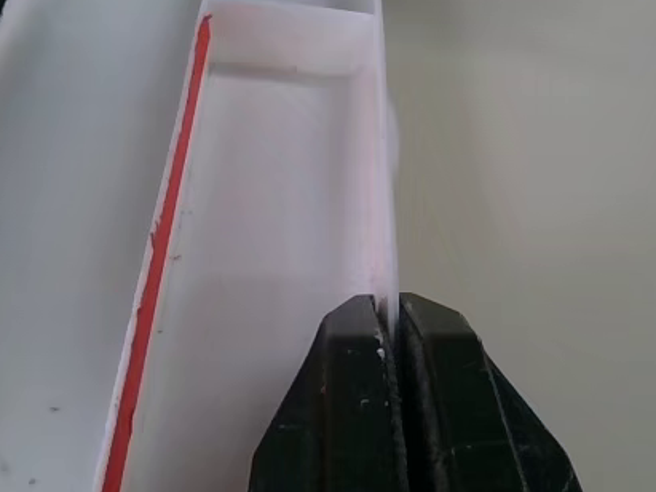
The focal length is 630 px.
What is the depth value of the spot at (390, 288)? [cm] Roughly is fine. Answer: around 10 centimetres
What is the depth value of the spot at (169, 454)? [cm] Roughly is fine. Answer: around 9 centimetres
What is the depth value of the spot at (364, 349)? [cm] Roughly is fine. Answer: around 8 centimetres
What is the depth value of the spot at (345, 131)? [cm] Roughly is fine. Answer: around 14 centimetres
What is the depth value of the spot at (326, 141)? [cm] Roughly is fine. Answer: around 14 centimetres
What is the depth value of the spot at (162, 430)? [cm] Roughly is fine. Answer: around 9 centimetres
